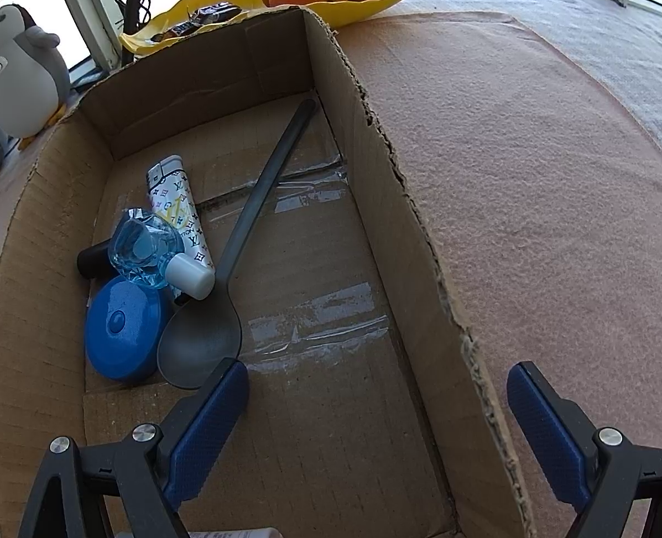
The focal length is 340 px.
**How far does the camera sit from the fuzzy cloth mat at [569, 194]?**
That's 5.5 in.

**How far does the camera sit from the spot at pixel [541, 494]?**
That's 3.3 in.

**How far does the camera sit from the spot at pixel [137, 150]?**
That's 7.9 in.

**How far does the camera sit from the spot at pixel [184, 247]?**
That's 5.4 in.

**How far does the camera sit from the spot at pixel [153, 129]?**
That's 7.6 in.

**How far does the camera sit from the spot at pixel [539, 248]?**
That's 5.1 in.

